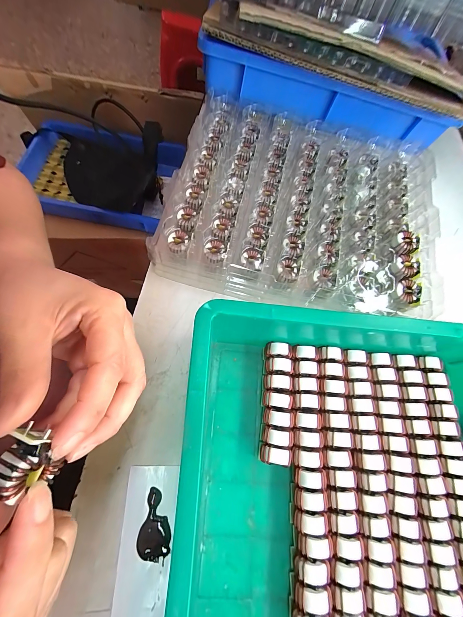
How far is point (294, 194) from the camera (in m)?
0.294
